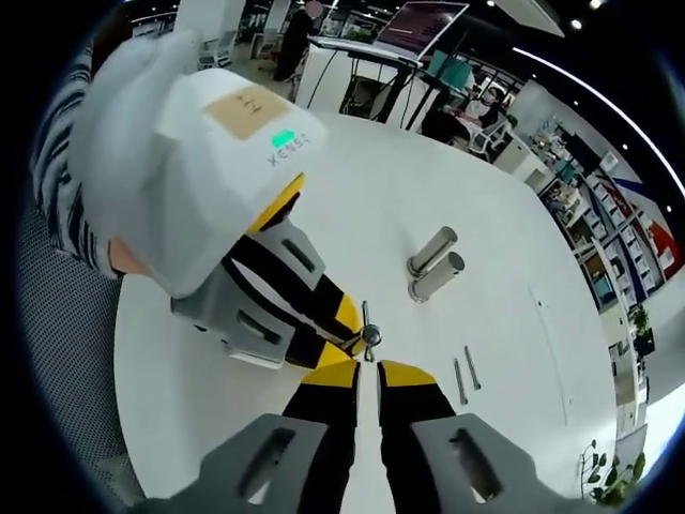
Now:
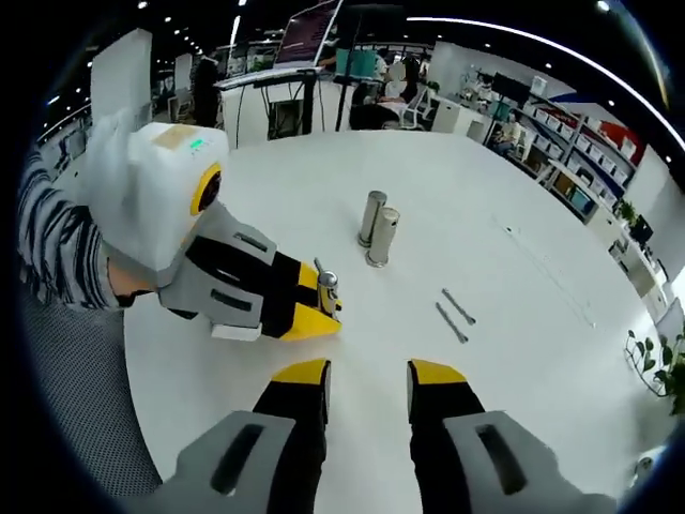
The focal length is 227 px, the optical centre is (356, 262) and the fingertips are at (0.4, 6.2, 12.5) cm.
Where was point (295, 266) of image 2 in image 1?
[338, 296]
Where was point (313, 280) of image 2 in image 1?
[352, 318]
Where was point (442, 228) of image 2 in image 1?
[486, 282]
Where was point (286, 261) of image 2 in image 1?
[329, 289]
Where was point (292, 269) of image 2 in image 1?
[334, 299]
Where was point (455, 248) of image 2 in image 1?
[490, 307]
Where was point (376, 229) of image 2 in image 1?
[433, 266]
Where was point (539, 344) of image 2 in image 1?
[519, 425]
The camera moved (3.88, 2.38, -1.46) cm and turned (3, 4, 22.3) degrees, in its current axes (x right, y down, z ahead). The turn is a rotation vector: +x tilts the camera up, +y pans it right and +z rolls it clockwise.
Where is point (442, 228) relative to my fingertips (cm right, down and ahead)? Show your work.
Match in image 1: (486, 282)
Lens distortion: too large to triangulate
Estimated depth ≈ 30.9 cm
Right of the camera ≈ 12.4 cm
Down from the camera ≈ -4.8 cm
From the fingertips = (right, down, depth) - fingertips = (12.4, -4.8, 30.9) - (0.4, 6.2, 12.5) = (12.0, -11.0, 18.4) cm
Is that point where the fingertips would close? no
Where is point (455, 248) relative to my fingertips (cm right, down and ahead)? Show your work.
Match in image 1: (490, 307)
Lens distortion: too large to triangulate
Estimated depth ≈ 28.3 cm
Right of the camera ≈ 13.2 cm
Down from the camera ≈ -1.8 cm
From the fingertips = (right, down, depth) - fingertips = (13.2, -1.8, 28.3) - (0.4, 6.2, 12.5) = (12.8, -8.0, 15.8) cm
Is that point where the fingertips would close? no
